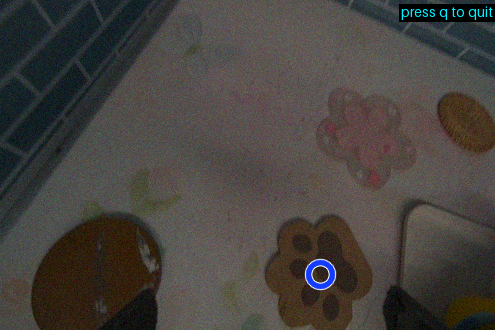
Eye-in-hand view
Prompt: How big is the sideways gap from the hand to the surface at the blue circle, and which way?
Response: Right: 61mm

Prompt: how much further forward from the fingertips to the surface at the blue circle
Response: 128mm

